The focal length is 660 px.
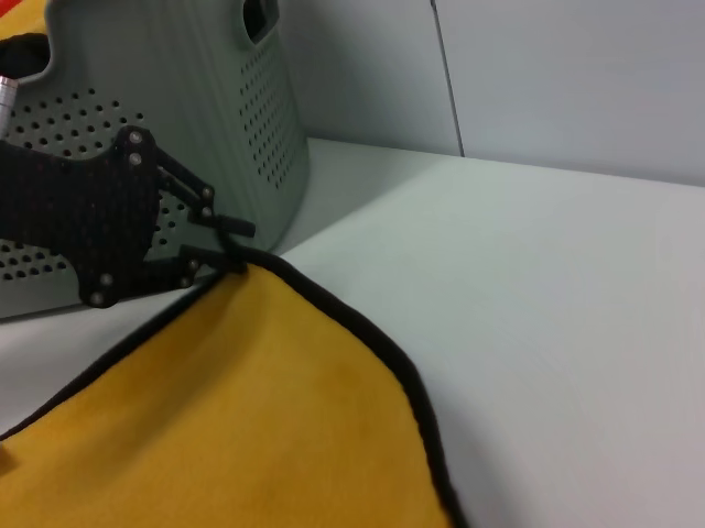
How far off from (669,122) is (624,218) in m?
0.065

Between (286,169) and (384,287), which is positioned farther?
(286,169)

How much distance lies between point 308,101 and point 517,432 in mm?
471

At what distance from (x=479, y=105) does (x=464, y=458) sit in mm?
318

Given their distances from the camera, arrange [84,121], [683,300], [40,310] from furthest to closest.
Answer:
[40,310] → [84,121] → [683,300]

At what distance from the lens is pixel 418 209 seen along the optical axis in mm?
488

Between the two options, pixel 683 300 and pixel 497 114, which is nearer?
pixel 683 300

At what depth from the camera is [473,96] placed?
0.511 m

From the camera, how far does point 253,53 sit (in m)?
0.453

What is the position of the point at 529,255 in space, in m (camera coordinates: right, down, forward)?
(0.100, -0.006, 0.396)

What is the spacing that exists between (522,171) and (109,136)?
29.0cm

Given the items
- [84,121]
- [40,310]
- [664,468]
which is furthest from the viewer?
[40,310]

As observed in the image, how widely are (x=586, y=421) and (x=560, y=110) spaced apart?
0.854ft

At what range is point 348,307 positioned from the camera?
0.382m

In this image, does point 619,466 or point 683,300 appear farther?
point 683,300

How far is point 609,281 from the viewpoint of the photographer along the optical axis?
355 mm

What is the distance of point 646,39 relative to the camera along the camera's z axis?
0.393 m

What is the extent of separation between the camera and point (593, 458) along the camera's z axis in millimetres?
256

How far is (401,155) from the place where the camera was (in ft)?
1.944

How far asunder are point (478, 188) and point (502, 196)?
26mm

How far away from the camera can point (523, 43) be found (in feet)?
1.489

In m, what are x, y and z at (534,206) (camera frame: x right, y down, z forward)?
(0.118, -0.040, 0.450)

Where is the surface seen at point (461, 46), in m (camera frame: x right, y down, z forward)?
(0.074, -0.162, 0.494)
